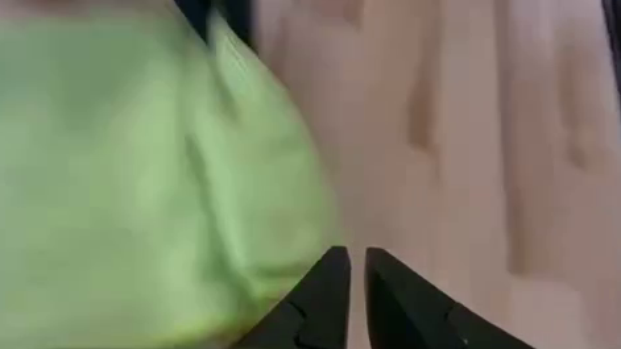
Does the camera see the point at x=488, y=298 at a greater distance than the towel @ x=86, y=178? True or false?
true
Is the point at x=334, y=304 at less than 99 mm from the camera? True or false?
true
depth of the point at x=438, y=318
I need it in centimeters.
around 6.7 cm
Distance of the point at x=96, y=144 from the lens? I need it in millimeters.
around 155 mm
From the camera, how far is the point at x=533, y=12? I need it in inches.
around 10.1 in
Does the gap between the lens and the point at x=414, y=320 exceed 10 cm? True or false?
false
